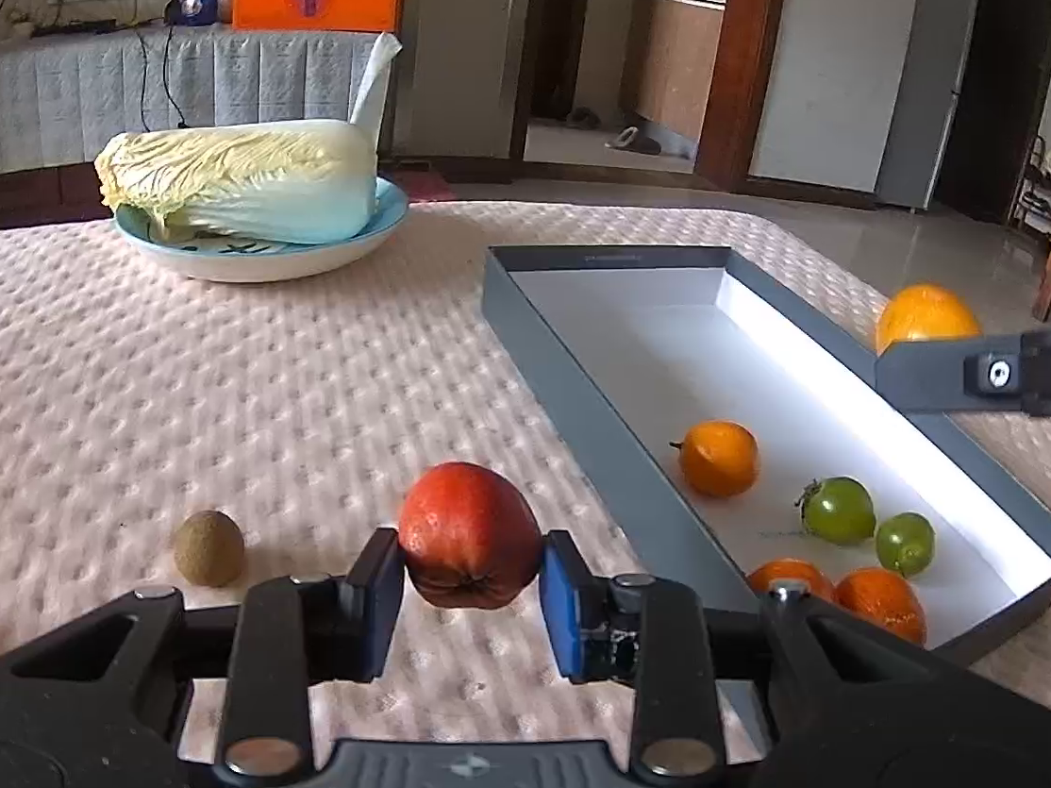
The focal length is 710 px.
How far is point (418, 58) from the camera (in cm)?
201.1
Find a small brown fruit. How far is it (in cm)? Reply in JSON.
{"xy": [209, 542], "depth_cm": 21.5}
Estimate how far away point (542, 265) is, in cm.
40.8
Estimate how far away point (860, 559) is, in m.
0.254
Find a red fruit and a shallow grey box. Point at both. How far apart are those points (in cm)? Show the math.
Red fruit: at (472, 542), depth ≈ 13.9 cm
Shallow grey box: at (634, 346), depth ≈ 38.7 cm
Difference in the image plane ≈ 10.4 cm
Depth difference = 38.7 − 13.9 = 24.8 cm
Distance = √(difference in the image plane² + depth difference²) = √(10.4² + 24.8²) = 26.9 cm
